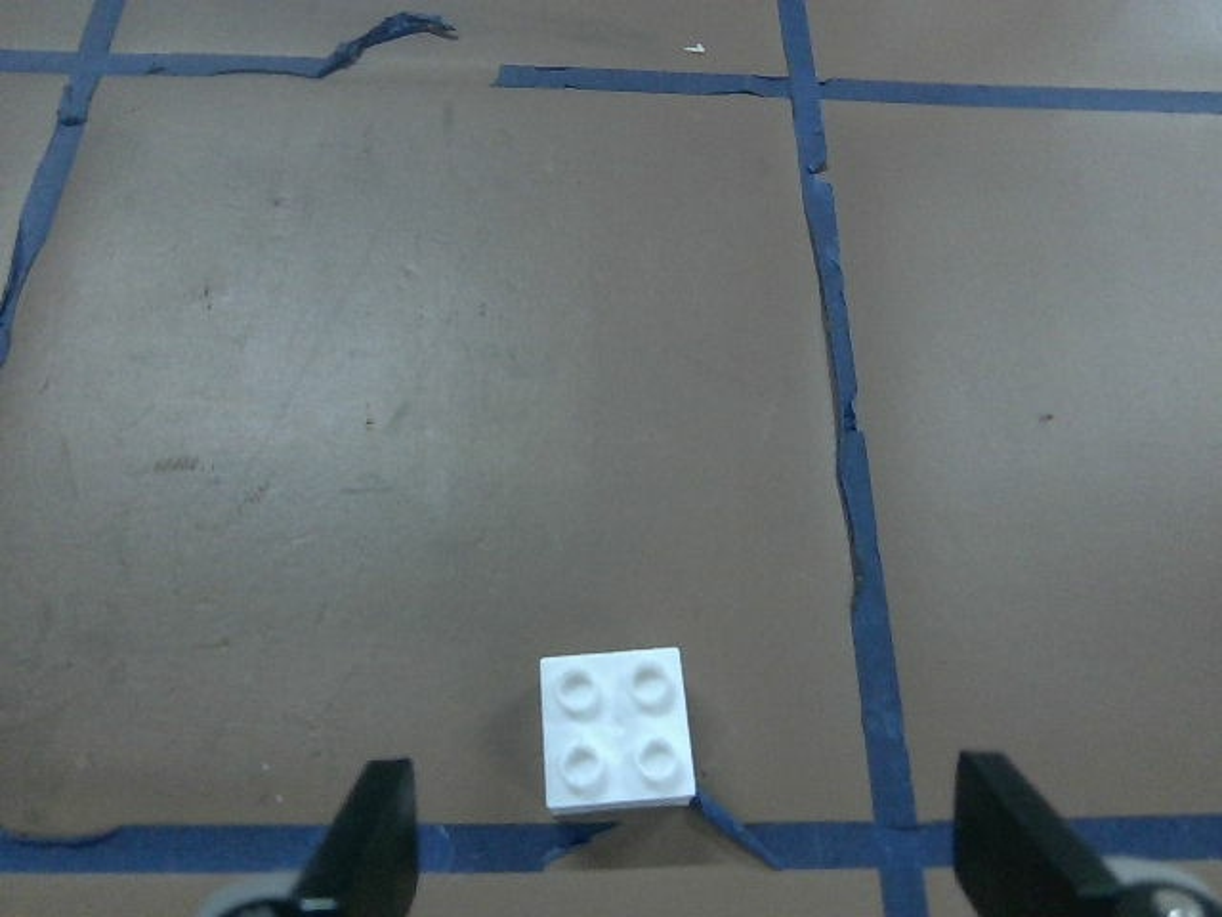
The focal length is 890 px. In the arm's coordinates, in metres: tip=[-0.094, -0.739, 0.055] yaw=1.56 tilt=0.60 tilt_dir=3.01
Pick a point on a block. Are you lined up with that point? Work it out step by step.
Block: at (617, 740)
Where the gripper would land if it went straight down: (662, 798)
Gap right in the image ≈ -0.009 m
Gap up in the image ≈ 0.012 m
Image right, in the arm's axes = (cos(yaw), sin(yaw)) = (cos(1.56), sin(1.56)) = (0.011, 1.000)
Image up, in the arm's axes = (-sin(yaw), cos(yaw)) = (-1.000, 0.011)
Move = gap right × image right + gap up × image up = -0.009 × (0.011, 1.000) + 0.012 × (-1.000, 0.011) = (-0.012, -0.009) m
Goal = tip + move = (-0.094, -0.739) + (-0.012, -0.009) = (-0.106, -0.748) m
Distance to move = √((-0.012)² + (-0.009)²) = 0.015 m
Lined up (within 0.02 m)? 0.015 < 0.02, so yes
